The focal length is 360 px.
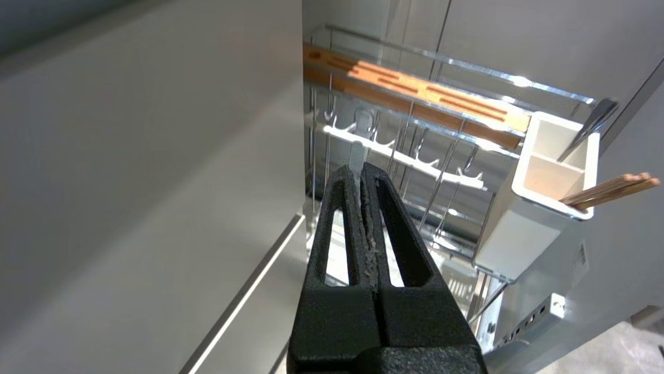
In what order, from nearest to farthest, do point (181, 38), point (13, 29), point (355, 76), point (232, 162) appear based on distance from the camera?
point (13, 29) < point (181, 38) < point (232, 162) < point (355, 76)

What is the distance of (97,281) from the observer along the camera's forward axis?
0.831ft

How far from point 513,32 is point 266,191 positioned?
474 millimetres

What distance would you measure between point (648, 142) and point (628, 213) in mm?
117

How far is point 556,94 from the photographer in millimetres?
614

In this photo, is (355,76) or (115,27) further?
(355,76)

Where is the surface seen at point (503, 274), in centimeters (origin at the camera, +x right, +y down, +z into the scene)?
(23.6, 12.1, 49.5)

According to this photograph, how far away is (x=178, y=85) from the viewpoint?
25.9 centimetres

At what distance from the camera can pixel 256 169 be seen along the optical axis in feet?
1.298

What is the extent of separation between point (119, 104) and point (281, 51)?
0.581 feet

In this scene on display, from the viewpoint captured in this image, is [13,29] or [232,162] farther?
[232,162]

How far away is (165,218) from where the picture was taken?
296mm

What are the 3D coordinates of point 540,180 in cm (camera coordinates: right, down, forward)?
(25.1, -0.7, 43.6)

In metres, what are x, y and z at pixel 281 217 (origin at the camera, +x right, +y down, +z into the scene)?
(-0.070, 0.043, 0.498)

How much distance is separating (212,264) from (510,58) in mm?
572

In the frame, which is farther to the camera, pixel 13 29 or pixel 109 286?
pixel 109 286

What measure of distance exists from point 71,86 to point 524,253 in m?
0.484

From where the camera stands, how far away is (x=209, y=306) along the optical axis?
0.408 meters

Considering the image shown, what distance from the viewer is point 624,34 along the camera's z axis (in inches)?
20.51

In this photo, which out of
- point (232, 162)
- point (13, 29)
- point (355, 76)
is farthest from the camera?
point (355, 76)

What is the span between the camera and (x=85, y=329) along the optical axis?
25.7 cm

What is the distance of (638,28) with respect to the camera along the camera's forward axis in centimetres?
50.9

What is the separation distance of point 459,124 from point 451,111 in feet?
0.077
